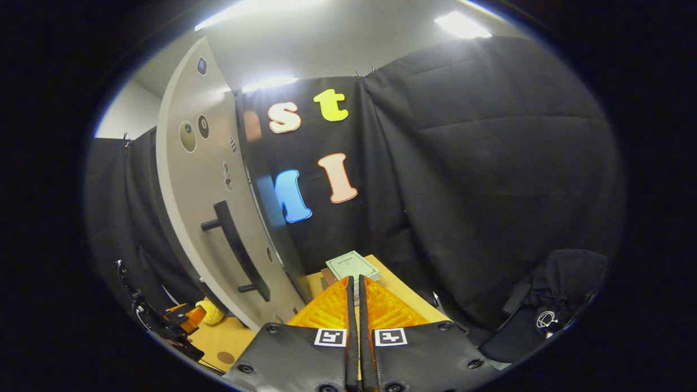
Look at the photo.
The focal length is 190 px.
Find the distance between the spot at (x=313, y=196) and the spot at (x=382, y=333). [metres] Answer in a sentence. As the crow flies, the spot at (x=313, y=196) to the spot at (x=382, y=333) is 0.901 m.
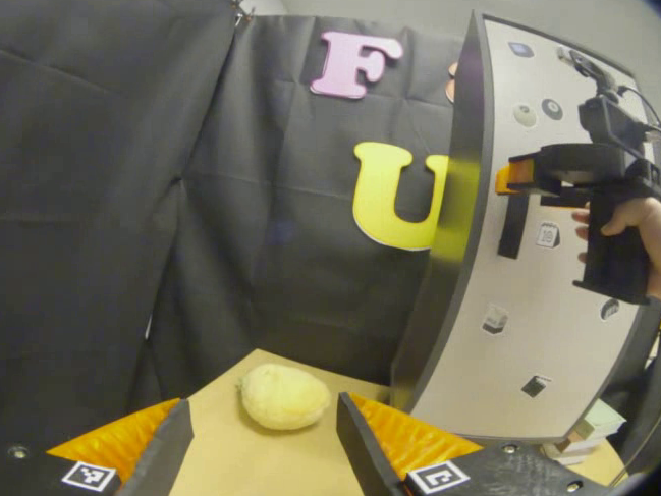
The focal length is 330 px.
Find the distance between the spot at (x=375, y=242) and the spot at (x=387, y=21). [metres] Answer in a sentence. As the crow flies, the spot at (x=375, y=242) to the spot at (x=387, y=21) is 1.000 m.
